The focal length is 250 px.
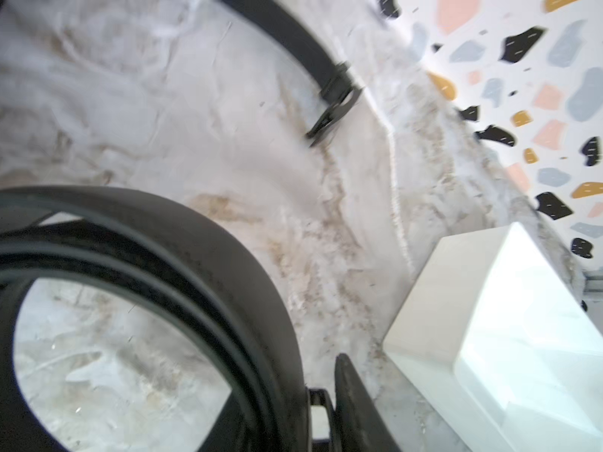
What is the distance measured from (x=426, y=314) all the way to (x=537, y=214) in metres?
0.37

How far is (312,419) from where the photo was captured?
0.215ft

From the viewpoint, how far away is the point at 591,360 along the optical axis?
0.900 ft

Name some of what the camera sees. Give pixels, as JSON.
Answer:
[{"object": "coil", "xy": [217, 274]}, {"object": "white divided tray", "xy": [490, 332]}]

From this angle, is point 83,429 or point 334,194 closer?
point 83,429

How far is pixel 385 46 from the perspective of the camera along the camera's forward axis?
1.091 ft

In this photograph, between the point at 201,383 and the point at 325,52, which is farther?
the point at 325,52

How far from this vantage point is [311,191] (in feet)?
0.83

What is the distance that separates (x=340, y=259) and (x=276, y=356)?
19.1 centimetres

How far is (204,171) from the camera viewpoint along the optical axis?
0.22 metres

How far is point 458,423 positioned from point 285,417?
0.27 m

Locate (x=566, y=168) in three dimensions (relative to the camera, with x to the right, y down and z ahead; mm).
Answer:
(389, -78, 376)

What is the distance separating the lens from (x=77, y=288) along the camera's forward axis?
17.0 cm

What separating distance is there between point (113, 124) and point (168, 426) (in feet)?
0.70

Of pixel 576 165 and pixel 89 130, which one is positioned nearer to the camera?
pixel 89 130

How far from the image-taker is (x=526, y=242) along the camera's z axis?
0.24 m

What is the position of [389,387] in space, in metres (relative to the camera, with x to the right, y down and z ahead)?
(0.085, 0.146, 0.248)

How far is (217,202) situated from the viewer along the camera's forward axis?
21.5 cm
